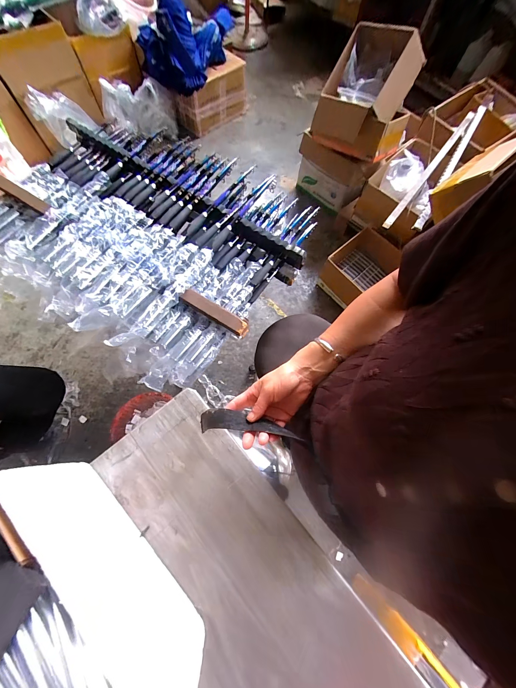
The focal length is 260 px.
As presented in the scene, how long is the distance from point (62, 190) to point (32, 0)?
5.684 ft

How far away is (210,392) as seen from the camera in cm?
130.0

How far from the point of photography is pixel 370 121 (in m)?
1.117

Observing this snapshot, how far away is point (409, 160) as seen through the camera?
131.2 centimetres

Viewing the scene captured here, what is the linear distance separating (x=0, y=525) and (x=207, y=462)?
27.0cm

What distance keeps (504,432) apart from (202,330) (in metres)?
0.632

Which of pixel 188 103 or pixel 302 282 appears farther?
pixel 188 103

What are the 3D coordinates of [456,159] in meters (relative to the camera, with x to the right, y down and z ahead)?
(0.993, -0.927, 1.294)

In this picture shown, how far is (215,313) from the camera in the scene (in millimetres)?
693

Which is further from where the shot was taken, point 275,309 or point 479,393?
point 275,309

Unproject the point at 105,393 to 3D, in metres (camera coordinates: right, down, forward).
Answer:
(-0.756, 0.247, 1.281)

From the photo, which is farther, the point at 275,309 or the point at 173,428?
the point at 275,309

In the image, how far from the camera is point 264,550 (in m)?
0.434

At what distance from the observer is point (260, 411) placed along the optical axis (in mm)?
393

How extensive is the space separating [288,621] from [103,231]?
944 mm

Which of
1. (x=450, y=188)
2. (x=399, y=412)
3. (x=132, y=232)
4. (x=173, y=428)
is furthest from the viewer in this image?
(x=450, y=188)

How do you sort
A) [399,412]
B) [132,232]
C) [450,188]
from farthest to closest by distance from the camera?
[450,188] > [132,232] > [399,412]

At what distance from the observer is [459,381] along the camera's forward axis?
0.576 ft

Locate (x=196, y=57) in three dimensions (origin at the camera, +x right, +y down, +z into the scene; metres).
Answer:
(-0.385, -1.810, 1.630)

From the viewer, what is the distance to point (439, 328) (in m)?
0.205

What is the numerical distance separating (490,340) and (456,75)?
8.848 feet

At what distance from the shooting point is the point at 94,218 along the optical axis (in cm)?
73.8

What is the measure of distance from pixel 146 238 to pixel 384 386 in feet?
2.441
